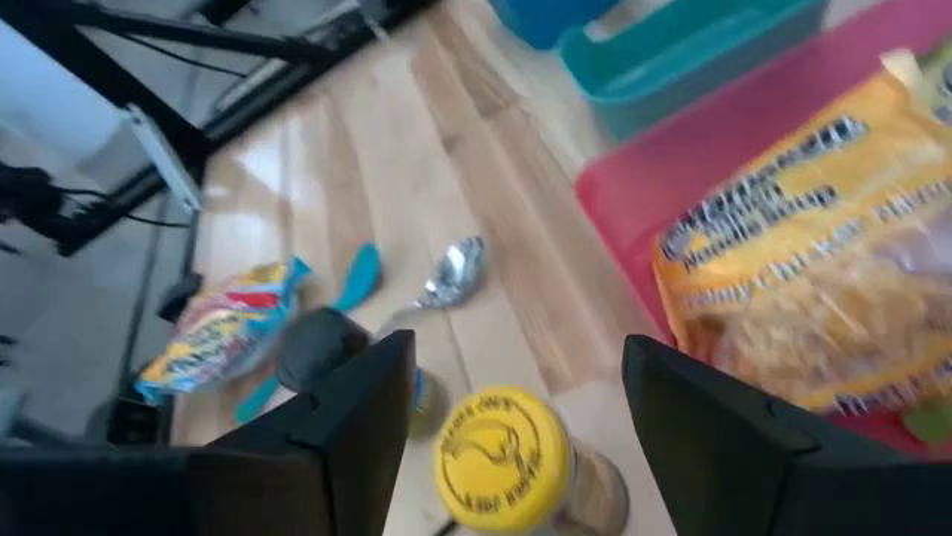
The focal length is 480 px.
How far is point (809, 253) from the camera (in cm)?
18.4
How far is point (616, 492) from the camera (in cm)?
22.8
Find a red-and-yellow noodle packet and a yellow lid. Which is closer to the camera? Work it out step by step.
Red-and-yellow noodle packet: pixel (805, 259), depth ≈ 18.5 cm
Yellow lid: pixel (503, 453), depth ≈ 15.8 cm
Depths: 15.8 < 18.5
Closer to the camera: yellow lid
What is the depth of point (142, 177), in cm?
70.5
